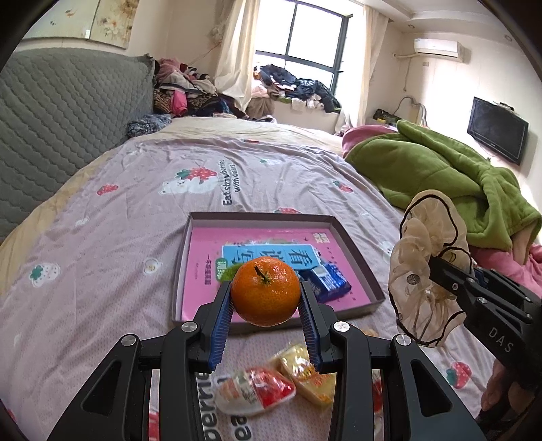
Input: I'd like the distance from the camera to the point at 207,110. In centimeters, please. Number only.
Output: 156.2
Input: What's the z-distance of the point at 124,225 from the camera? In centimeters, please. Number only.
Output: 34.7
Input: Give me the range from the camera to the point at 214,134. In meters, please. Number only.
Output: 0.991
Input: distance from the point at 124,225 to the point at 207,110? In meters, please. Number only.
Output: 1.628
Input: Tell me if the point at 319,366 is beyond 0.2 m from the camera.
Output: no
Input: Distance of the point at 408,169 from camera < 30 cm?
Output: no
